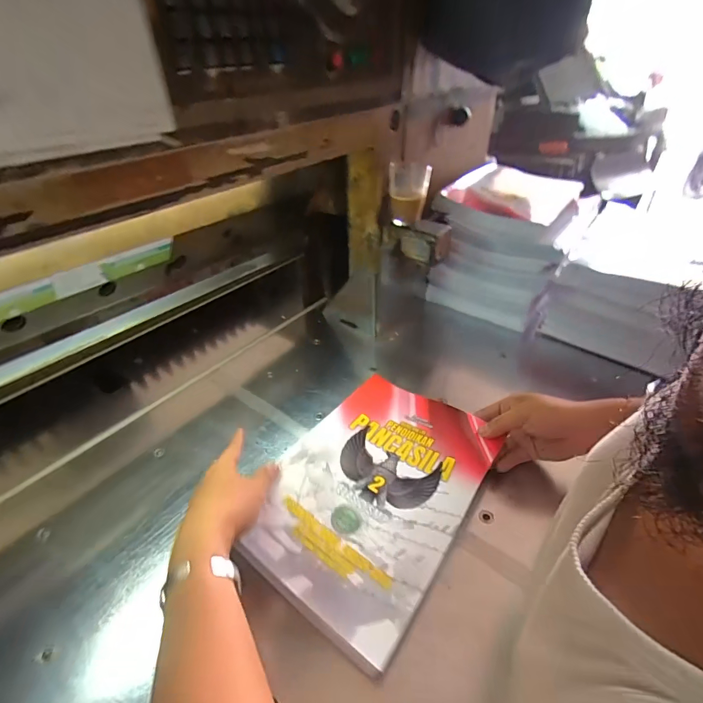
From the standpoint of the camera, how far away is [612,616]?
17.4 centimetres

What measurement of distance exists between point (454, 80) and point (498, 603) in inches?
30.12

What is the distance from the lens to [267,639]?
460 mm

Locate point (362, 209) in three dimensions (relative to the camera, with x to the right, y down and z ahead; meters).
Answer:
(0.020, -0.248, 0.692)

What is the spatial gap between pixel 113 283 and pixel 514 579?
565 mm

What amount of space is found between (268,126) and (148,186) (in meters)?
0.134

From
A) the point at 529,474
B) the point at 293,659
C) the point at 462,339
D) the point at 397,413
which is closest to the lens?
the point at 293,659

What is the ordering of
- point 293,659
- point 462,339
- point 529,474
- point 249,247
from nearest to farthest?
1. point 293,659
2. point 529,474
3. point 249,247
4. point 462,339

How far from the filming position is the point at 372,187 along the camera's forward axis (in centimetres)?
66.1

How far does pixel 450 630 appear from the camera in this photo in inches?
15.29

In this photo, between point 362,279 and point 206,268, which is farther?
point 362,279

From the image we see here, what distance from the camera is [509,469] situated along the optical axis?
0.507 m

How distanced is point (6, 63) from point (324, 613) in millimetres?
474

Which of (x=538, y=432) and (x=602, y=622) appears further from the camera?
(x=538, y=432)

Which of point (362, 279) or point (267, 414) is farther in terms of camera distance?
point (362, 279)

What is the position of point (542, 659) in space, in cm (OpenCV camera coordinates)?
(10.0, 16.1, 20.6)

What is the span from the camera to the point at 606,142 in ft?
5.297

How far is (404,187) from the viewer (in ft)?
2.227

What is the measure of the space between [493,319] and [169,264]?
57.2cm

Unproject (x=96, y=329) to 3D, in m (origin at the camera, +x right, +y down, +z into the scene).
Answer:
(-0.333, -0.028, 0.515)

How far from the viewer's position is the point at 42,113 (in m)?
0.255

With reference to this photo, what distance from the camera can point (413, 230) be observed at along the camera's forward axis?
672 millimetres
